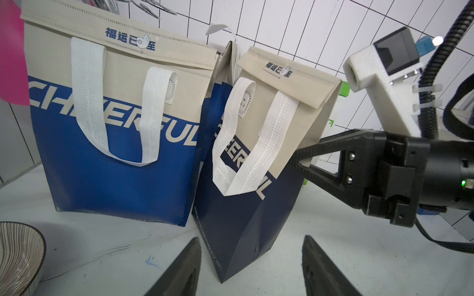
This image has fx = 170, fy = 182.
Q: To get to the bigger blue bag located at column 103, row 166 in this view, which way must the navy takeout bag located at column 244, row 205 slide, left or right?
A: Left.
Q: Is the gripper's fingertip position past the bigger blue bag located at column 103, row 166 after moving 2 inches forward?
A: No.
